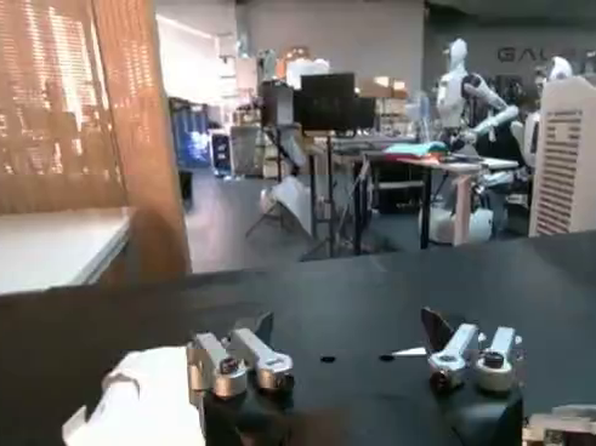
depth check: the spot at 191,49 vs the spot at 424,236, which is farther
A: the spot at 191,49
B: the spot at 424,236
A

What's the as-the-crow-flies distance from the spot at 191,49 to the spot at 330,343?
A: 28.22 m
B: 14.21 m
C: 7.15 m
C

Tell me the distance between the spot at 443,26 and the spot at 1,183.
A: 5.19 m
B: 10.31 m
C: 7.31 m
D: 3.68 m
C

